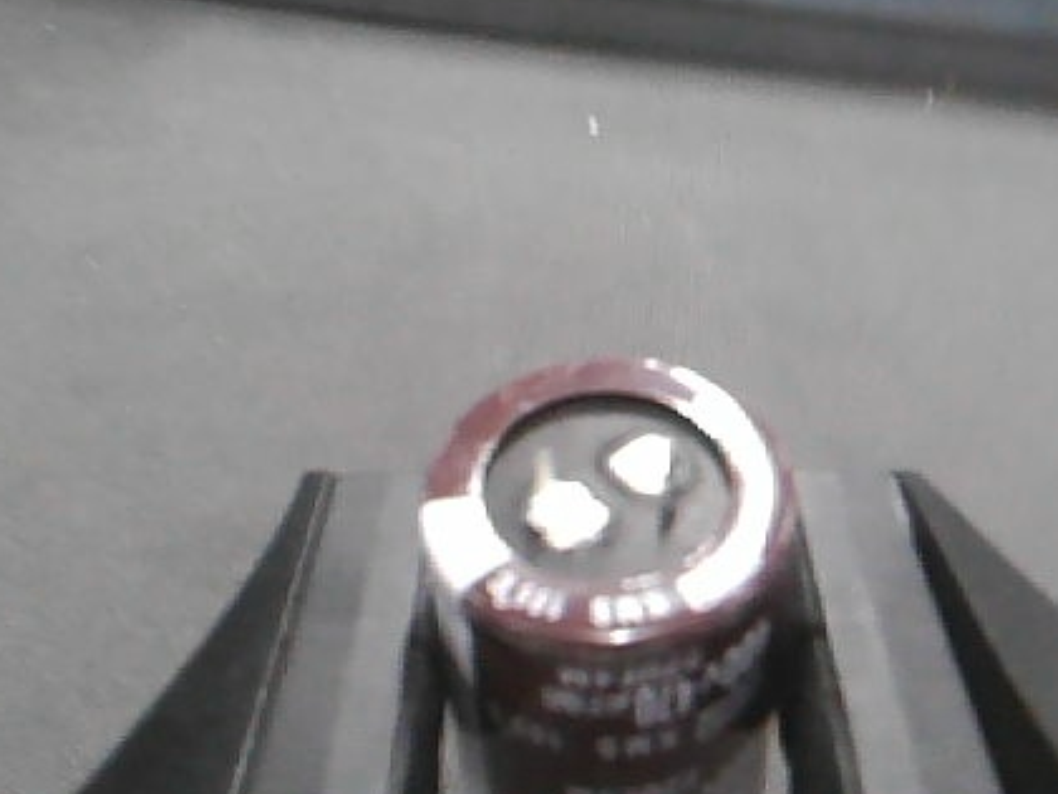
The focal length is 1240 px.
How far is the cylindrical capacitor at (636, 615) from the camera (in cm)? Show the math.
True span ≈ 2.9 cm
Endpoints: (429, 615), (802, 615)
Span in pixels = 802 − 429 = 373 px
Depth = focal length × true span ÷ span in pixels = 1240 × 2.9 ÷ 373 = 9.6 cm
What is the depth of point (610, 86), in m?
0.76
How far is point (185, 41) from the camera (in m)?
0.74
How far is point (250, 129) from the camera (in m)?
0.66
